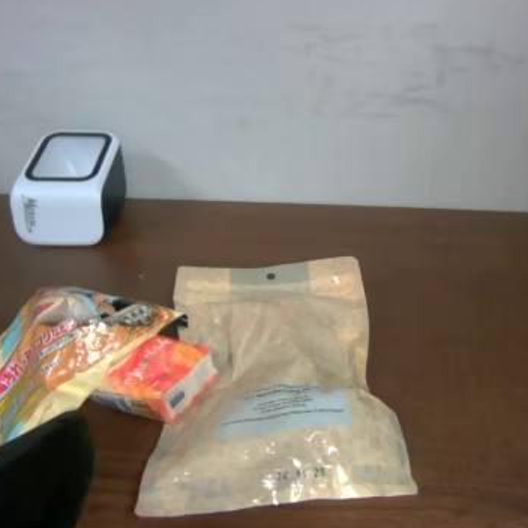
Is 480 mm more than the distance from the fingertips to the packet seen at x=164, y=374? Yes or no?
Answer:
yes
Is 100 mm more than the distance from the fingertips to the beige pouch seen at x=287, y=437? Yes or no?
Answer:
no
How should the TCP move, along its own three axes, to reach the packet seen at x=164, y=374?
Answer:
100 mm to the left / 117 mm down / 171 mm forward
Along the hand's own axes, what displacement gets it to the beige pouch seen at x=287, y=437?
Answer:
21 mm to the left / 126 mm down / 128 mm forward
